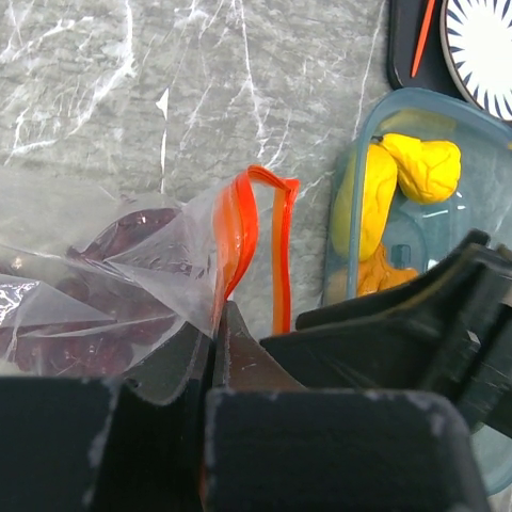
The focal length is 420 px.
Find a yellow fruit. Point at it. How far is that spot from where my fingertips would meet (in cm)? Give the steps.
Where the fingertips would meet: at (220, 308), depth ≈ 14.9 cm
Yellow fruit: at (429, 165), depth ≈ 40.3 cm
Forward = object depth − fingertip depth = 40.3 − 14.9 = 25.4 cm
Right of the fingertips ≈ 19.2 cm
Down from the fingertips ≈ -10.8 cm
Straight-line distance = √(forward² + right² + down²) = √(25.4² + 19.2² + (-10.8)²) = 33.6 cm
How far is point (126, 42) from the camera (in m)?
0.341
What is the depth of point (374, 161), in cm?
39.0
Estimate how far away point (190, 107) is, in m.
0.361
